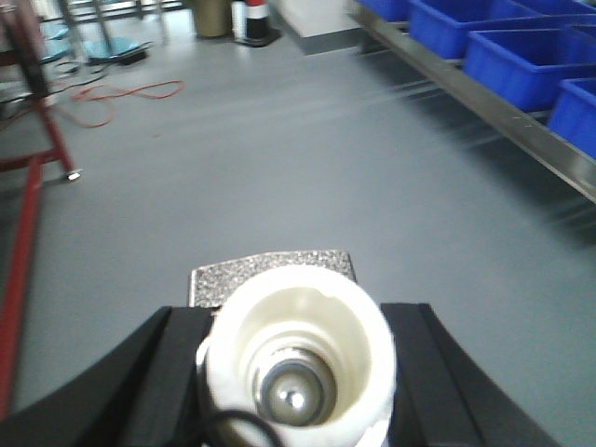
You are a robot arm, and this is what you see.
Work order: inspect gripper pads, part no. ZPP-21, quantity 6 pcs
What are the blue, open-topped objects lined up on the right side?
They are blue plastic bins.
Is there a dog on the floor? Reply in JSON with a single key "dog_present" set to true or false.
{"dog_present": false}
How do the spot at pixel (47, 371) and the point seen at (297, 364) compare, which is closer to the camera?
The point seen at (297, 364)
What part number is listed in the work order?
ZPP-21
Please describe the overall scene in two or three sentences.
The camera looks out over a smooth grey floor in what seems to be a workshop or lab. Close up, a round white object with a shiny metal centre sits between dark gripper fingers, with a speckled grey surface just behind it. Containers line the right side, and a red frame and a loose red cable are on the left.
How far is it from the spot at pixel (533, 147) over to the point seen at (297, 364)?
About 6.3 ft
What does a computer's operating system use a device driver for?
It uses a device driver to communicate with and control a piece of hardware.
